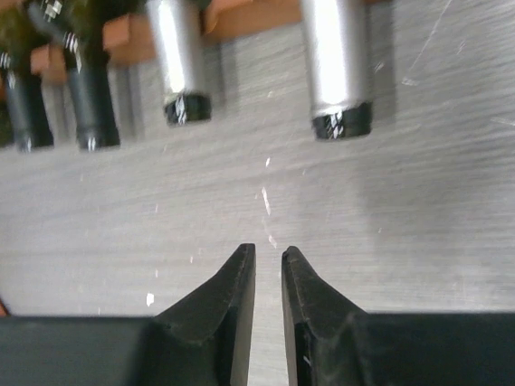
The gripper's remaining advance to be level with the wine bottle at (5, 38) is 21.6 centimeters.
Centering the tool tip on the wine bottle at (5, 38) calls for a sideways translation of 20.9 centimeters left.
